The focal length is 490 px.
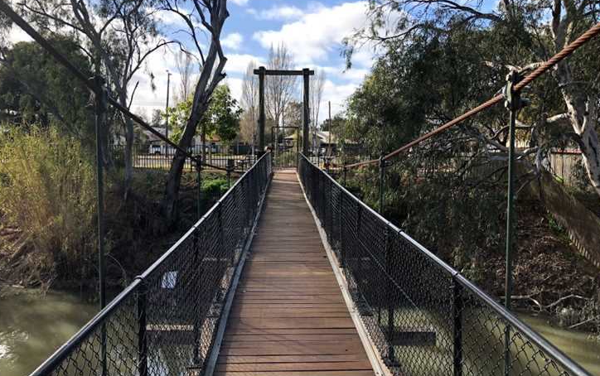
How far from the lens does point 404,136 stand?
10475 millimetres

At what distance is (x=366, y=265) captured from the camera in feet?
13.1

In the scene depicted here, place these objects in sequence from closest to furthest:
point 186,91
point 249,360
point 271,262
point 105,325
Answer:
point 105,325 < point 249,360 < point 271,262 < point 186,91

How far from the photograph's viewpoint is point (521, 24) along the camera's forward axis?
29.1 feet

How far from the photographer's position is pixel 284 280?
4.70 metres

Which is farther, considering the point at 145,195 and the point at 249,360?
the point at 145,195

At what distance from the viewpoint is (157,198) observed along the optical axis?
14.6m

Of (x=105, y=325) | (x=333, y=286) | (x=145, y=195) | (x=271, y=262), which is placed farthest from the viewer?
(x=145, y=195)

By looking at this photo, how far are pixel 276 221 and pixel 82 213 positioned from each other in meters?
5.26

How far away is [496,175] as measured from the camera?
10.6 metres

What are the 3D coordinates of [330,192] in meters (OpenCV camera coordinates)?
(0.37, 0.06, 6.11)

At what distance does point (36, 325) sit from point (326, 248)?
233 inches

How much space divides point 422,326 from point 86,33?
40.3ft

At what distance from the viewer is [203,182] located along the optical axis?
15953 mm

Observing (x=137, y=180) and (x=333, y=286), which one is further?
(x=137, y=180)

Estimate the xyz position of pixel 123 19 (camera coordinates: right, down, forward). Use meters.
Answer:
(-4.81, -4.58, 13.31)

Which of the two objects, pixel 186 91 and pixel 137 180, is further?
pixel 186 91

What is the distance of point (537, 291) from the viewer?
9.34 metres

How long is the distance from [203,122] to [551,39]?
1568 cm

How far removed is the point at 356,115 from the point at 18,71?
961 cm

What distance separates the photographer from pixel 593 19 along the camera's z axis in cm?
873

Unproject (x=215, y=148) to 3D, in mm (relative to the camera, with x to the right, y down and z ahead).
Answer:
(-5200, -2407, 30100)

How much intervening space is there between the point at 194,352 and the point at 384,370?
3.58 feet
